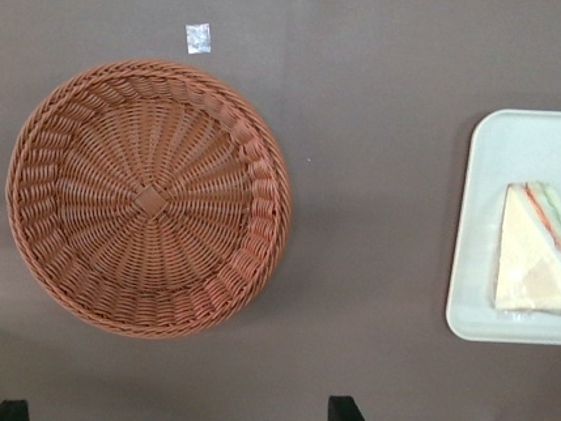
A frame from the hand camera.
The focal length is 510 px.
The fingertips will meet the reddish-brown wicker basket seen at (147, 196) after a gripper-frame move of 59 millimeters to the left, 10 millimeters up and 407 millimeters forward.
